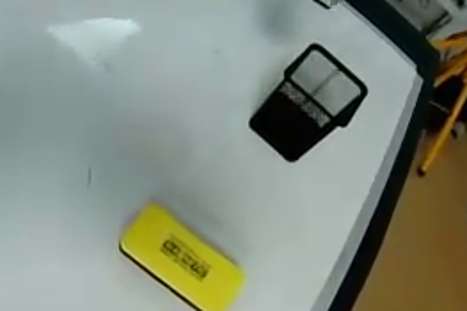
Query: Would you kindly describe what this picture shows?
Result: A yellow block with dark printing and a black open-topped container sit on a glossy white surface with a dark rim, with a brownish floor and some yellow legs visible to the right.
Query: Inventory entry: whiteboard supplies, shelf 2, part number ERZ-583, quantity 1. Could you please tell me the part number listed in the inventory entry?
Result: The part number listed is ERZ-583.
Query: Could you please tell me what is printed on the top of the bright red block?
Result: The block is actually yellow rather than red, and it has dark printing on top that is too blurry to read clearly.
Query: Is the breadth of the eraser @ (178, 258) smaller than 5 inches? Write 1 for yes and 0 for no.
Result: 1
Query: Compute the real length of the eraser @ (178, 258). Report lengths in inches.
Result: 4.5 inches
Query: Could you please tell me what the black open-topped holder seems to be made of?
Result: It seems to be made of plastic.
